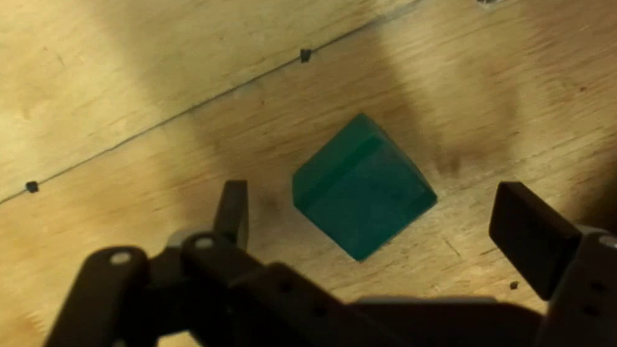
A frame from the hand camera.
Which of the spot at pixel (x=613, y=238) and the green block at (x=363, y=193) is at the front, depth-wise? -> The spot at pixel (x=613, y=238), by the look of it.
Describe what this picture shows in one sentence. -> A green block sits on a wooden surface between the black jaws of a gripper, with a dark line and small black marks on the wood nearby.
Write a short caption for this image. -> Green block between gripper jaws
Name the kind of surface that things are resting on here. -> It is a light brown wooden surface with visible grain.
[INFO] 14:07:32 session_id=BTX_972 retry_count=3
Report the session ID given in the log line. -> BTX_972
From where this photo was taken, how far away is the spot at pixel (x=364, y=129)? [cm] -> 16.4 cm or so.
